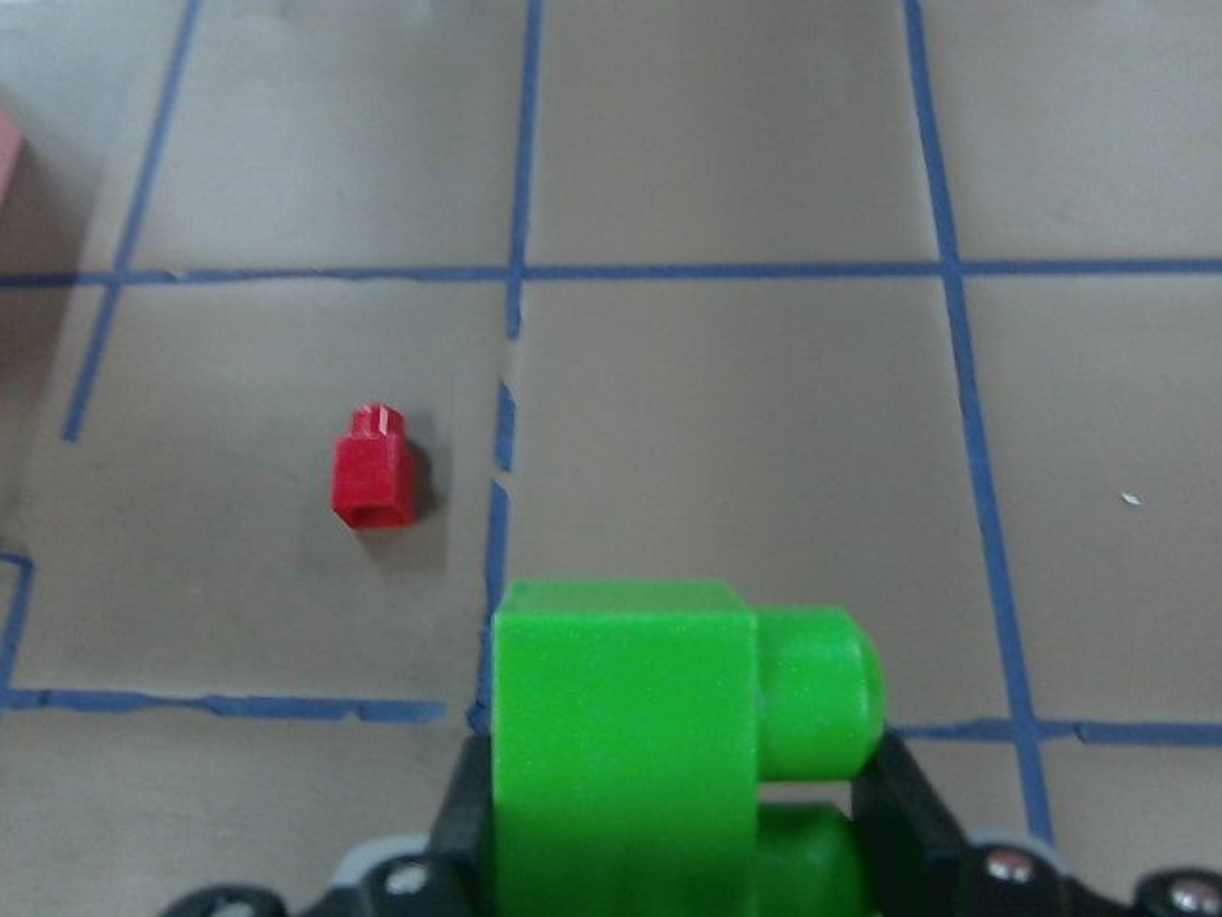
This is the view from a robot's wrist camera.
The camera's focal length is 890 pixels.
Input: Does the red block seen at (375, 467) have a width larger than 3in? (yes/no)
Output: no
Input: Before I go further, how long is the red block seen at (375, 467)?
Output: approx. 2.4in
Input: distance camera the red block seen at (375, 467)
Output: approx. 16.7in
